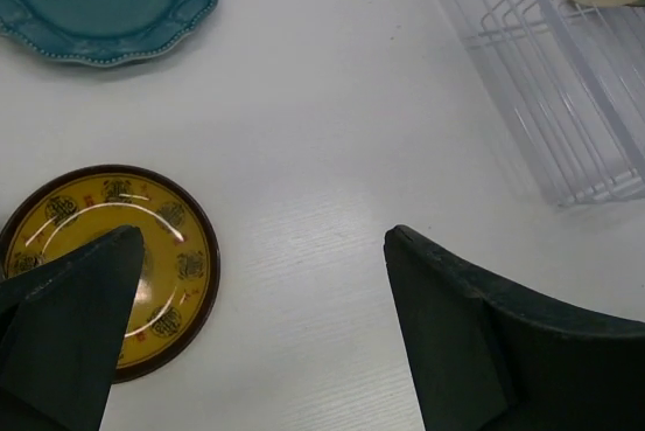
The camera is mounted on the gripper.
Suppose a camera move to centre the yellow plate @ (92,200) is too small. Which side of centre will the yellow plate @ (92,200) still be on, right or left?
left
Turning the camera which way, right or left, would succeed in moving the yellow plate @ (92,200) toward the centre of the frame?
left
